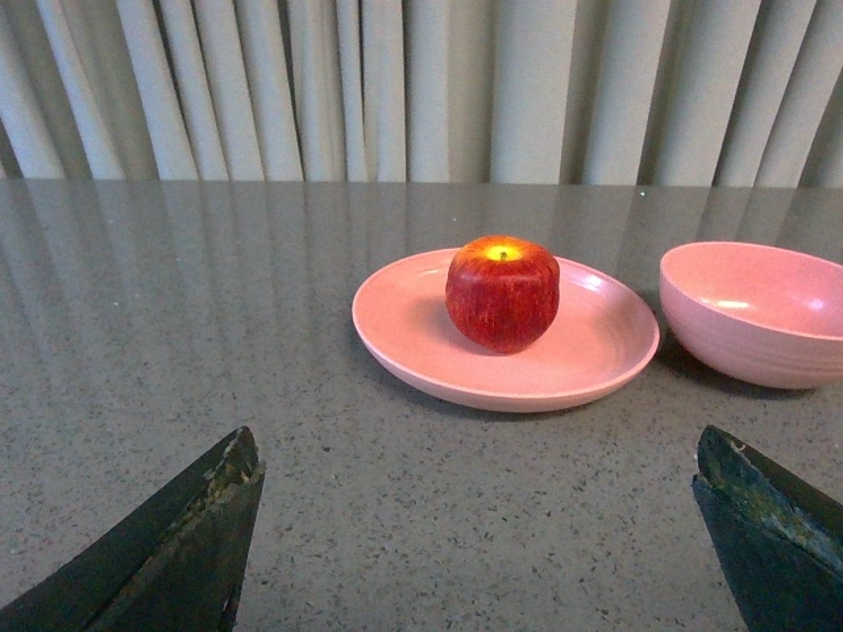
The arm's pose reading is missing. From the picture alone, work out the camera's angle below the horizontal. 28°.
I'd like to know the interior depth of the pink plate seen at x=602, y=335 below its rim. 0.9 inches.
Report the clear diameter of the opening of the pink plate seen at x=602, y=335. 7.3 inches.
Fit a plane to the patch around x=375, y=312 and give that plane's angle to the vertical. 50°.
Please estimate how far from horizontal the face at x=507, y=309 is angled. 86°.
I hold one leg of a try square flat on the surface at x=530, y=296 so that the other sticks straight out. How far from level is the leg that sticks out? 12°.
